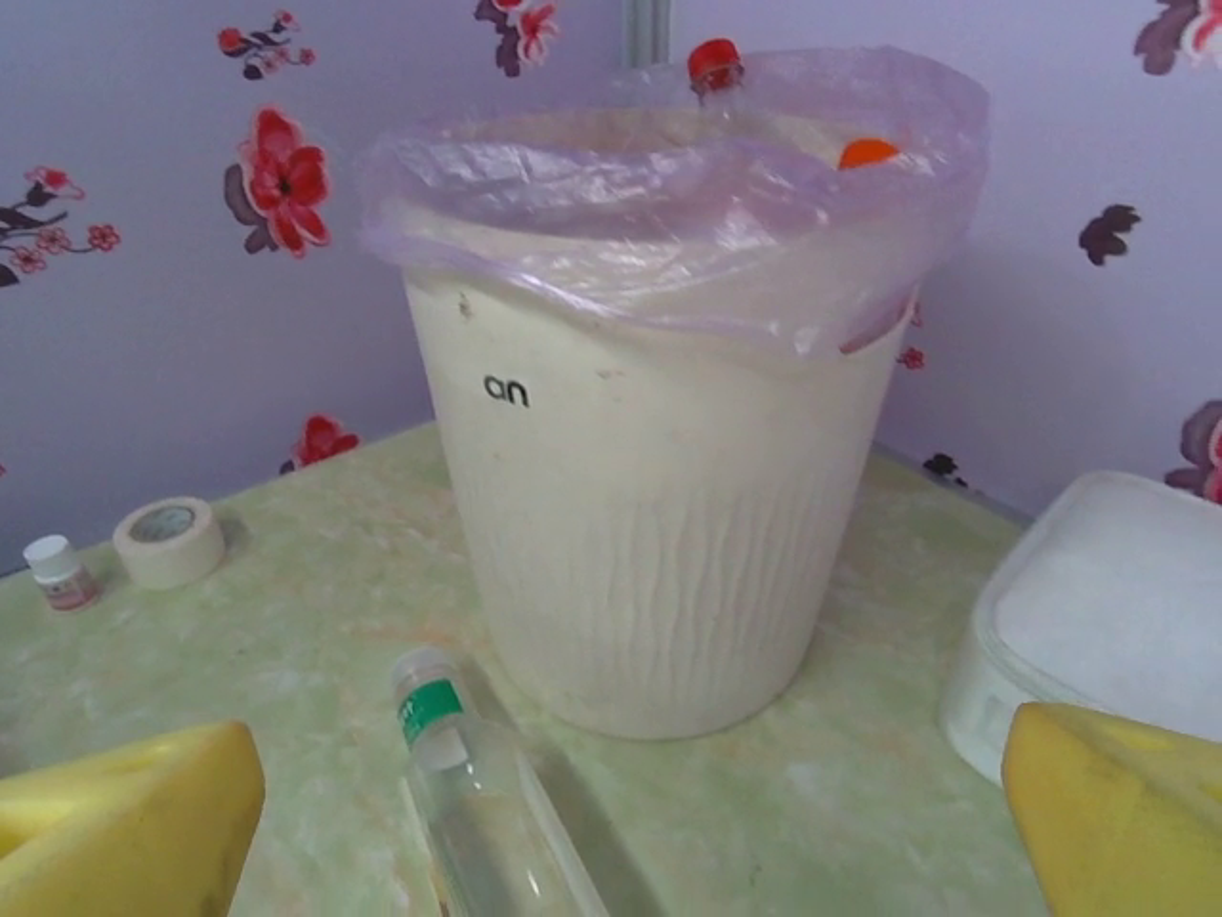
[request] Need the small vial seen at (65,581)'s length. Give it in m.
[reply] Approximately 0.055 metres.
[request] Straight-line distance, the white-capped bottle seen at (503,851) to the small vial seen at (65,581), in m?
[reply] Approximately 0.366 metres.
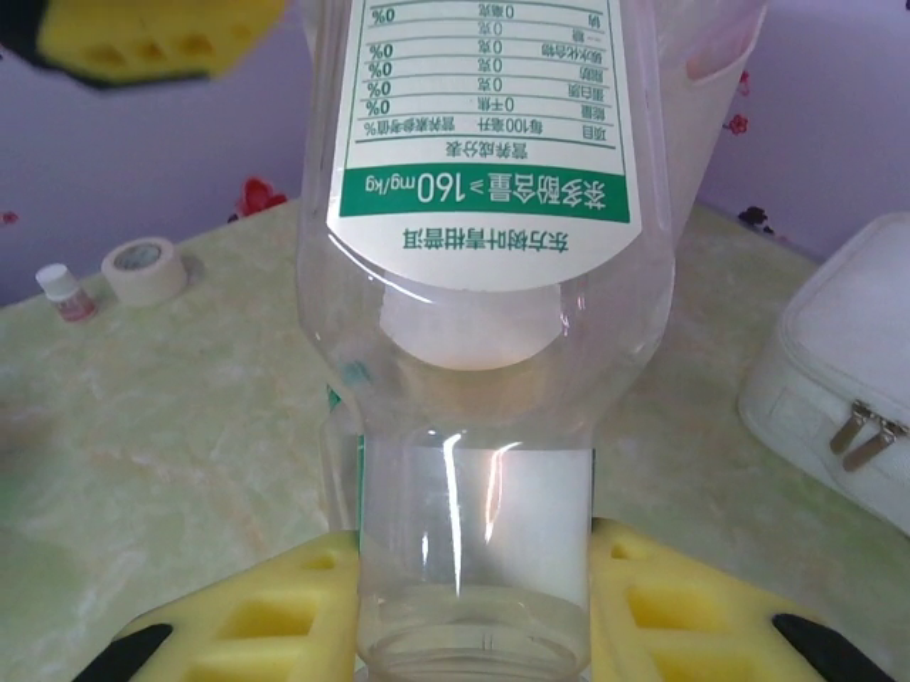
[request] Straight-line distance, the tape roll seen at (144,270) to the white case seen at (835,351), in m?
[reply] Approximately 0.554 metres.
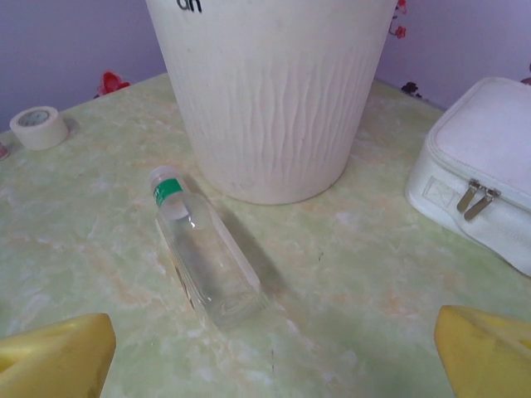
[request] Straight-line distance, the white case seen at (479,140) to the tape roll seen at (39,128), in m?
[reply] Approximately 0.579 metres.
